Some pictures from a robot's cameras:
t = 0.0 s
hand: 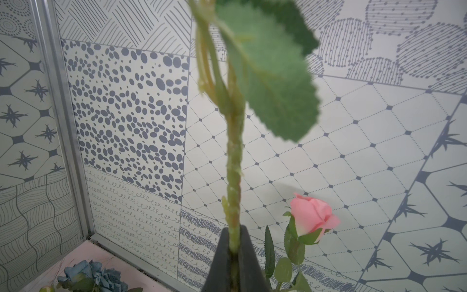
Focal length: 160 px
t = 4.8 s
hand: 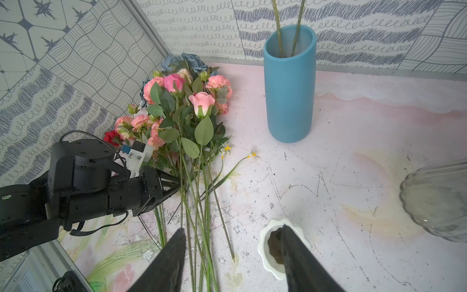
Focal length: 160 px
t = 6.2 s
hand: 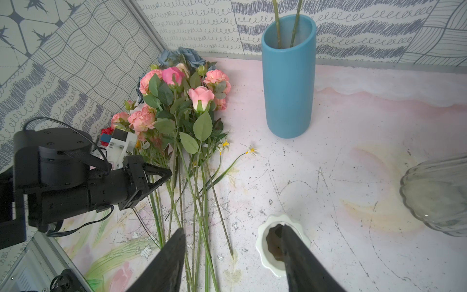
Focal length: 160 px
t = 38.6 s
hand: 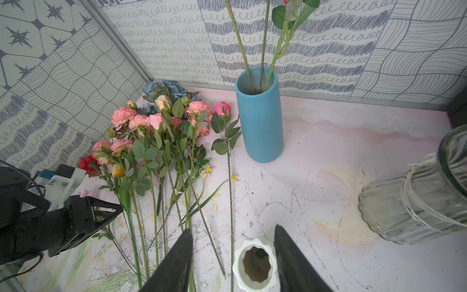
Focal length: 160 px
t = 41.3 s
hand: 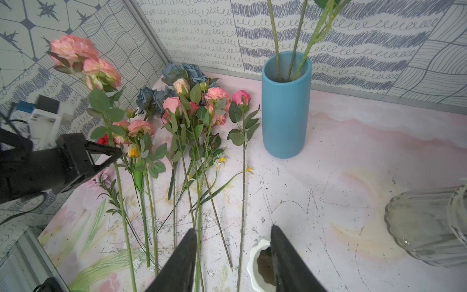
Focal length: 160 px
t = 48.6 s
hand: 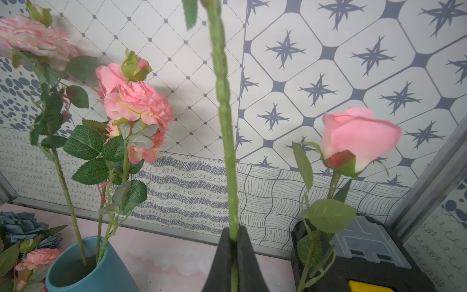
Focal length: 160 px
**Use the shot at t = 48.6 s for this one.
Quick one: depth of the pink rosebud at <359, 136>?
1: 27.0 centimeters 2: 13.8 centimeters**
2

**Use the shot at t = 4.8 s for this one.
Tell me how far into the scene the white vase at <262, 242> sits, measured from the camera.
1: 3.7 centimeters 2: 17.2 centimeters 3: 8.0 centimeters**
2

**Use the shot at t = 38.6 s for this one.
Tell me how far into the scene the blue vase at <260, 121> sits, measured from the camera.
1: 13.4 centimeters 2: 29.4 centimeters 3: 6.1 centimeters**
2

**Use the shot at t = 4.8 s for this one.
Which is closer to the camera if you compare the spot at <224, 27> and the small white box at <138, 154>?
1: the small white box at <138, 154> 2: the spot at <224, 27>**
1

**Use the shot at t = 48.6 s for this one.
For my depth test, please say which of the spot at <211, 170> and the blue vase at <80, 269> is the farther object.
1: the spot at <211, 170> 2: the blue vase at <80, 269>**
1

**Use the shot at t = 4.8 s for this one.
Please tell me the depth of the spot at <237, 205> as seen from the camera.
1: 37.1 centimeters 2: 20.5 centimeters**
1

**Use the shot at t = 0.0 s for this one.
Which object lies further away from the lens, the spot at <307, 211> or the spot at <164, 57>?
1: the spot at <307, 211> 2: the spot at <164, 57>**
2

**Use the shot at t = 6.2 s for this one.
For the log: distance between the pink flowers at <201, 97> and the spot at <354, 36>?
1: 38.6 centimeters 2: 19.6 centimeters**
1

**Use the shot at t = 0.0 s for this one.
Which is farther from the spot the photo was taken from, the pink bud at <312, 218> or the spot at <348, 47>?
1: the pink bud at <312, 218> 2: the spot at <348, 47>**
2

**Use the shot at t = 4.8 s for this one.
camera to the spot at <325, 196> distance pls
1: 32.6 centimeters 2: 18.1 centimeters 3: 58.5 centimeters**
1

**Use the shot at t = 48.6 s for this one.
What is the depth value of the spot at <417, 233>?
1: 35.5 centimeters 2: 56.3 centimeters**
1

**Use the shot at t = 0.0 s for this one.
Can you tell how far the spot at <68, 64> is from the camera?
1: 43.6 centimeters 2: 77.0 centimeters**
1

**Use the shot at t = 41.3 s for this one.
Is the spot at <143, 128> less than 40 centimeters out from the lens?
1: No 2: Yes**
1

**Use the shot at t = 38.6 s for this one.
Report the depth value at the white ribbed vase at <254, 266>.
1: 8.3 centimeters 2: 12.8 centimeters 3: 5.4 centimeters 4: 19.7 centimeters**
4

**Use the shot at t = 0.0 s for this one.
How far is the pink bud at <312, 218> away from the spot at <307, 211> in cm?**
0.8 centimeters

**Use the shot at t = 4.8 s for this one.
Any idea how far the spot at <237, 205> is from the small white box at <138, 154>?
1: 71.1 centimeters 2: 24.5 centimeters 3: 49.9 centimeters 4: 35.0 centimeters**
2

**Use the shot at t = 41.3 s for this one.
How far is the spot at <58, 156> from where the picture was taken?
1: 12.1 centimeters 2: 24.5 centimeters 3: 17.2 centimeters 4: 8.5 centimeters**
2

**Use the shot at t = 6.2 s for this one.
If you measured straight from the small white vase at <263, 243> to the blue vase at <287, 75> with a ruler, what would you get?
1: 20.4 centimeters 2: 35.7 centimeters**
1

